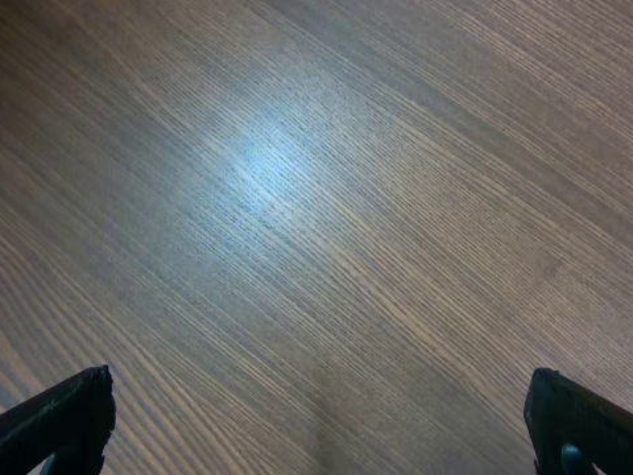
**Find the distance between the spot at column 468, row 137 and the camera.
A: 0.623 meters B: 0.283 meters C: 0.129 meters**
B

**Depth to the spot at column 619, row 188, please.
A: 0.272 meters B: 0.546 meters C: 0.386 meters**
A

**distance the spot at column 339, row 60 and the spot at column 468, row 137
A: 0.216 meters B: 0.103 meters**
B

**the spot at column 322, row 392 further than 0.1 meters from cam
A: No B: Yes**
B

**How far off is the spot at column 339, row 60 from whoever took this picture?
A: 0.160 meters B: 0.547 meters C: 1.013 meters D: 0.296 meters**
D

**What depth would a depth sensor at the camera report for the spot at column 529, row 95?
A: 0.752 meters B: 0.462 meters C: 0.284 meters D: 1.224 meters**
C

